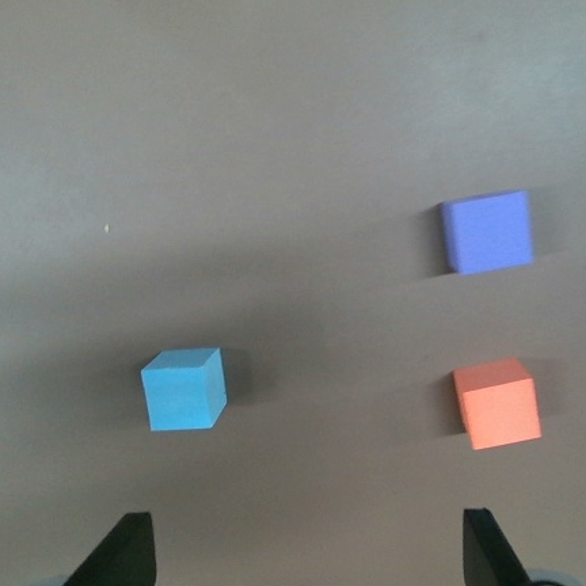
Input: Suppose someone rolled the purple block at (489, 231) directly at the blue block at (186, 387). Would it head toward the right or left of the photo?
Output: left
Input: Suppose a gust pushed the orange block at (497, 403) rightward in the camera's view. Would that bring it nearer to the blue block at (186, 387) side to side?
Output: no
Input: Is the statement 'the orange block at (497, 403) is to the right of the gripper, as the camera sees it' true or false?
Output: true
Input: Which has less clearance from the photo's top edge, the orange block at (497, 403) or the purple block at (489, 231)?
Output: the purple block
